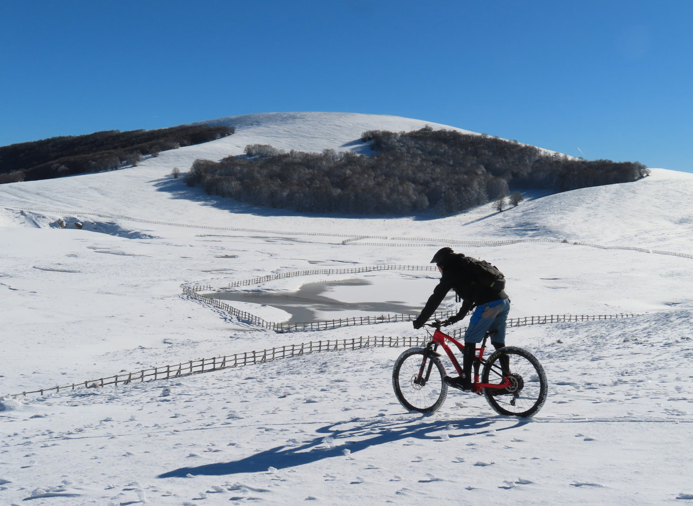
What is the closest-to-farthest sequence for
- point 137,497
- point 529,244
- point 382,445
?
point 137,497, point 382,445, point 529,244

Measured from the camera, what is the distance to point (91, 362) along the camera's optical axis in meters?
19.3

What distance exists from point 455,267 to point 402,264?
44.9m

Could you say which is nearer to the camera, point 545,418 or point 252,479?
point 252,479

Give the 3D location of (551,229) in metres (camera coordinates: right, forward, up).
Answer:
(29.75, 73.25, 3.44)

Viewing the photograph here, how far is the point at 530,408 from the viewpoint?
254 inches

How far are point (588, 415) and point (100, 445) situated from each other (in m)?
6.45

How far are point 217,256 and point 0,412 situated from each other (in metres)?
43.1

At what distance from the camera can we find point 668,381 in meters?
8.12

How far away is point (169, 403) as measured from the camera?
10211 millimetres

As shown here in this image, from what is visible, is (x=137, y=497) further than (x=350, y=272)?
No

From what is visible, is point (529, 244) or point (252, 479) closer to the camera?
point (252, 479)

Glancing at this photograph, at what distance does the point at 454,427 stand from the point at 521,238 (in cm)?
7050

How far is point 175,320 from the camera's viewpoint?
27.0 metres

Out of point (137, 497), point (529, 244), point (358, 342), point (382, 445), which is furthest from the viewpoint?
point (529, 244)

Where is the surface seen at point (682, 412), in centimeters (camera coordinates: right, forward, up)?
(421, 632, -199)

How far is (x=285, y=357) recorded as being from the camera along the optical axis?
17516 millimetres

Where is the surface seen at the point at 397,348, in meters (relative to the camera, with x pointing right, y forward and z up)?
(1.74, 17.17, -3.26)

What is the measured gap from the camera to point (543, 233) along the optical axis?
72.6 metres

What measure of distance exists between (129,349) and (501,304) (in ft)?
63.1

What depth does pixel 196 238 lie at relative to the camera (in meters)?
64.7

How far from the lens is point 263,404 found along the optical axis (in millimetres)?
9125

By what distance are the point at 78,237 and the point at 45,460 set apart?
187ft
